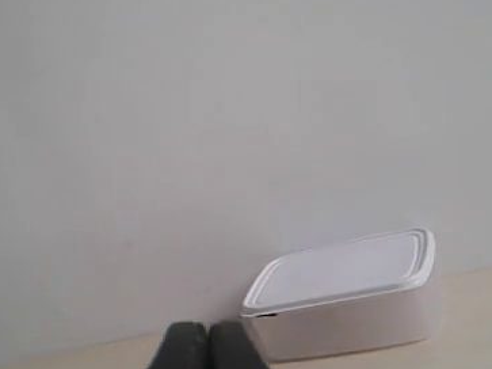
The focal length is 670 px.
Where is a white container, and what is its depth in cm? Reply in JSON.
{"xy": [361, 295], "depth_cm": 63.5}
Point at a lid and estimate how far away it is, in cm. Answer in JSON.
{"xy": [395, 261], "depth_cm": 67.2}
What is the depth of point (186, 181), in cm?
80.5
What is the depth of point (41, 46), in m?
0.789
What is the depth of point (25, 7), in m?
0.775
